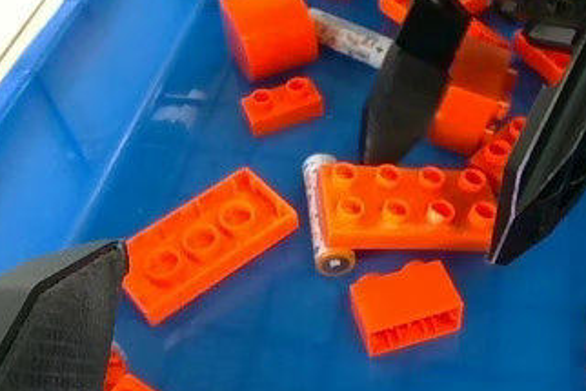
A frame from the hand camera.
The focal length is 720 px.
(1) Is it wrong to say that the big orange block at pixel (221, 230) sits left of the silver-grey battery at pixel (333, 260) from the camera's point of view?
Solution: no
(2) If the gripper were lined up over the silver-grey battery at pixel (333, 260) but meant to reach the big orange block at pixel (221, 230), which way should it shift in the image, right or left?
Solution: left
